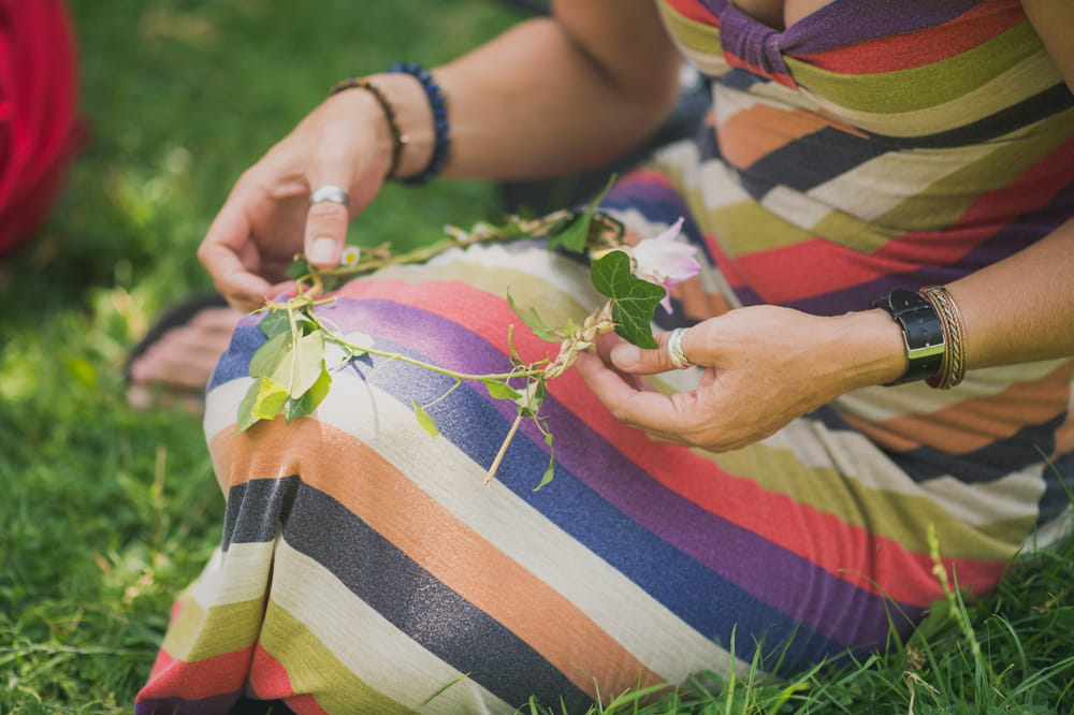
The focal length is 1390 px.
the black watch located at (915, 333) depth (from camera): 74.4 cm.
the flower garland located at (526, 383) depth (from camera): 78.7 cm.
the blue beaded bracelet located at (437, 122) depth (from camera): 95.1 cm.
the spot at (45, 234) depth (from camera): 133.7 cm.
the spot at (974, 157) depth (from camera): 77.9 cm.
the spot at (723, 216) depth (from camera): 91.0 cm.
